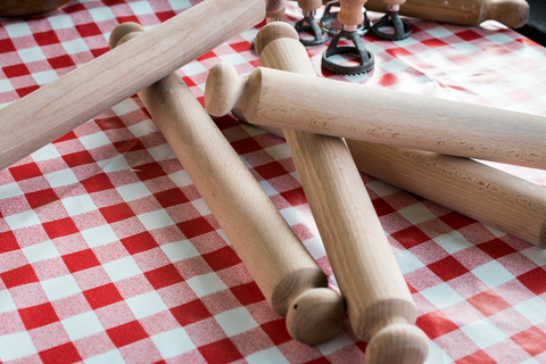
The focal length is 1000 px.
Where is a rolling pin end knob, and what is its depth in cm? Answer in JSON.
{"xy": [315, 315], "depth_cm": 73.4}
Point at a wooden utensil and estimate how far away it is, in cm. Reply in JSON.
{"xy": [242, 209], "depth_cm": 81.2}
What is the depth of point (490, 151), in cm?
85.3
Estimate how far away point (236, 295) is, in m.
0.81
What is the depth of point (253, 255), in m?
0.78
